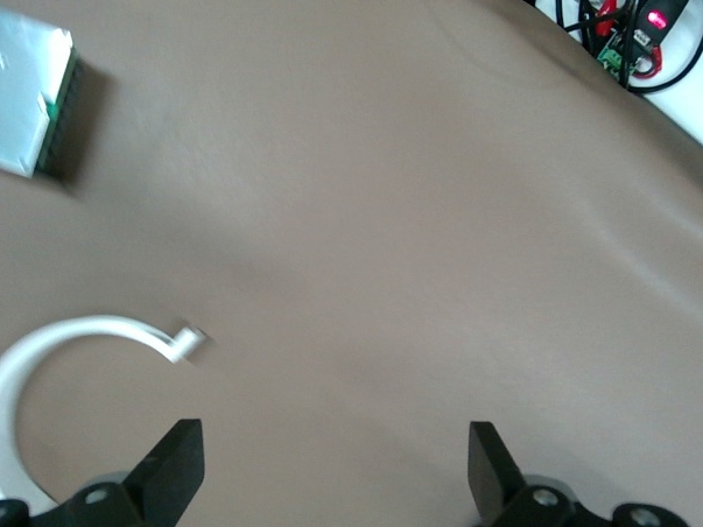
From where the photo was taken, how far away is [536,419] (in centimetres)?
36.3

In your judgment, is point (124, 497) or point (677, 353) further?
point (677, 353)

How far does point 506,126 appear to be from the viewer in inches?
14.29

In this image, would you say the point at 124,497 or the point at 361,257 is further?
the point at 361,257

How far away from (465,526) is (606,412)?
0.494ft

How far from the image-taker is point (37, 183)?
349mm

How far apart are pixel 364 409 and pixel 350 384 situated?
24 millimetres

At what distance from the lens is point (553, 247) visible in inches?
14.34

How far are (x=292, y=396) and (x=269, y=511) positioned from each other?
9.3 cm

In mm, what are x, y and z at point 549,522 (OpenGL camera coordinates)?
(42, -55, -93)

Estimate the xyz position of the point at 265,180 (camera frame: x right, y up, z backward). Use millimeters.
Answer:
(-67, 65, -356)

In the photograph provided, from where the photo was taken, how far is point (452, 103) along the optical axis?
36.2 cm

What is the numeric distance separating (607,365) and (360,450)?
216mm

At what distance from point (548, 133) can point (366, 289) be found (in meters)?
0.195

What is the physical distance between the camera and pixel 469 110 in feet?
1.188

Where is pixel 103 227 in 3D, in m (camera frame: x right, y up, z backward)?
(-0.190, 0.027, -0.351)

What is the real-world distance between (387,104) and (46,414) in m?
0.358

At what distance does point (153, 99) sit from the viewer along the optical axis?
0.353 metres

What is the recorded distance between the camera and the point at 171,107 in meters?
0.353

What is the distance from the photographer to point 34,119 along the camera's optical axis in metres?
0.312

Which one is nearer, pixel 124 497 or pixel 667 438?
pixel 124 497
